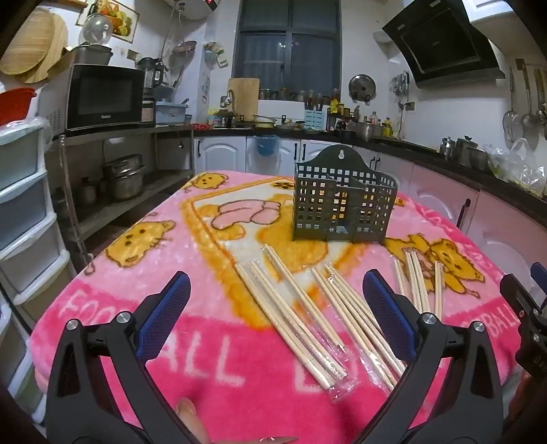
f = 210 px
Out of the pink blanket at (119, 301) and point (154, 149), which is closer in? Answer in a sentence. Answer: From the camera's viewpoint, the closer of the pink blanket at (119, 301) and point (154, 149) is the pink blanket at (119, 301).
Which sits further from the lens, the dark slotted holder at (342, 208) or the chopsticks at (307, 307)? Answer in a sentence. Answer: Between the chopsticks at (307, 307) and the dark slotted holder at (342, 208), the more distant from the lens is the dark slotted holder.
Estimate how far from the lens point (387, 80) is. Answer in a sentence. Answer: Along the camera's viewing axis, point (387, 80) is 64.9in out.
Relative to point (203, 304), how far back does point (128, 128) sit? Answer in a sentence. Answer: The additional distance from the camera to point (128, 128), beyond point (203, 304), is 20.6in.
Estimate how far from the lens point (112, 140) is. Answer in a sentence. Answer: The distance from the camera to point (112, 140) is 39.6in.
